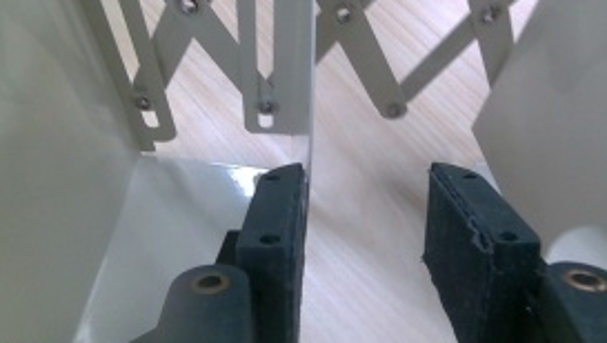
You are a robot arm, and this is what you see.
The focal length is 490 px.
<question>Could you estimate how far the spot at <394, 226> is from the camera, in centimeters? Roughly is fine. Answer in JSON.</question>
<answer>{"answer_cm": 24}</answer>
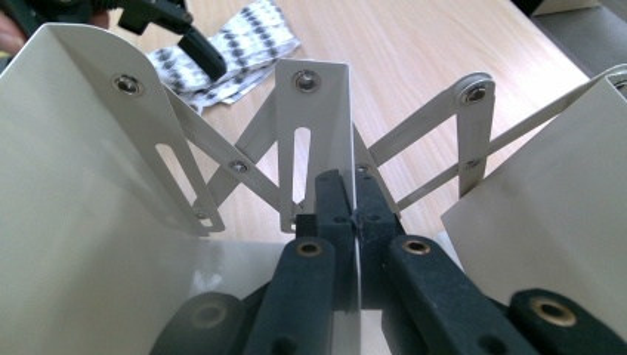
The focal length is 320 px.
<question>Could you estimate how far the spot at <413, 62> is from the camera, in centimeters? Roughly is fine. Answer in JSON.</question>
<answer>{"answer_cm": 39}</answer>
